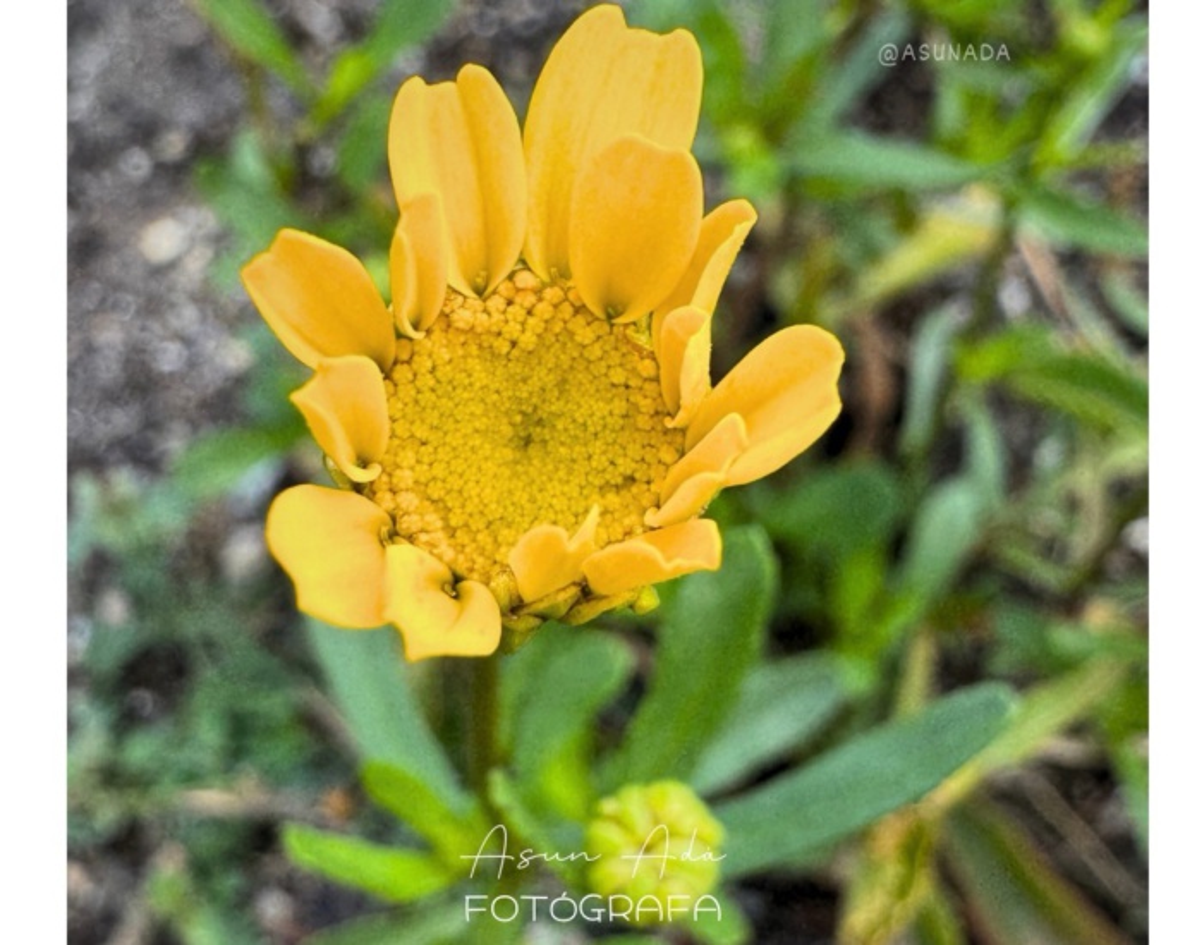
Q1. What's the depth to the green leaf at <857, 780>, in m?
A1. 0.152 m

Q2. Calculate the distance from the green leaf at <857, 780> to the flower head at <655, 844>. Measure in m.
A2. 0.022 m

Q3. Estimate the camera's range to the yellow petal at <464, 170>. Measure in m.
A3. 0.121 m

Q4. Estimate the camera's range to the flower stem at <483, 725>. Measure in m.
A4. 0.136 m

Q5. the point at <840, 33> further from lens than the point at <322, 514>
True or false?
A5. True

